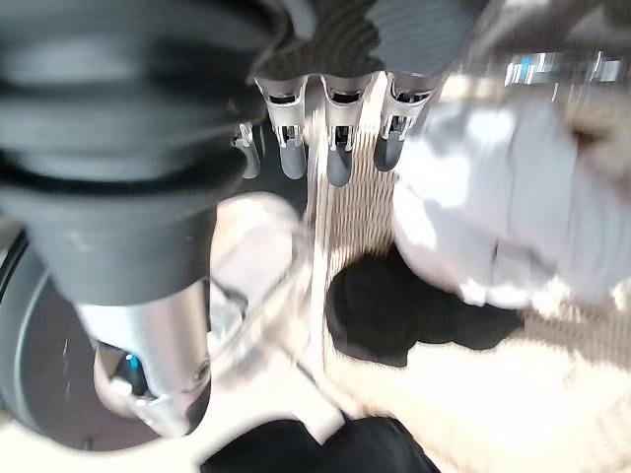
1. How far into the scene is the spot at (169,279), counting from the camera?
roughly 7.5 centimeters
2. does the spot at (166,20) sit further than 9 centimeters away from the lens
no
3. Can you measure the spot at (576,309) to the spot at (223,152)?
roughly 36.8 centimeters
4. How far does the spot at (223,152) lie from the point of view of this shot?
roughly 6.4 centimeters
